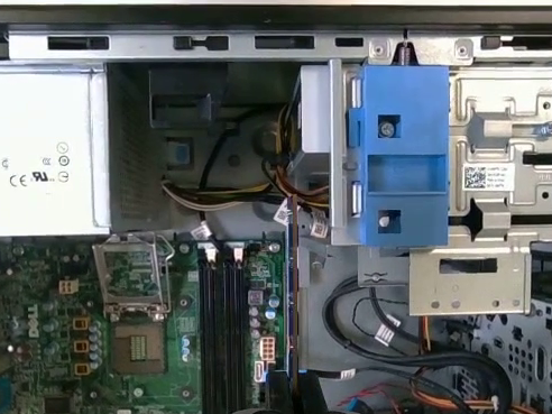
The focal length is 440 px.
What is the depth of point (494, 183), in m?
0.211
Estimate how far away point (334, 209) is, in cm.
20.5
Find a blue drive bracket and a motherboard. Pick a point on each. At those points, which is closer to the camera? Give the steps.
Blue drive bracket: at (399, 126), depth ≈ 20.1 cm
Motherboard: at (132, 337), depth ≈ 35.5 cm
Depths: 20.1 < 35.5
Closer: blue drive bracket
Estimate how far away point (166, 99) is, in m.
0.210
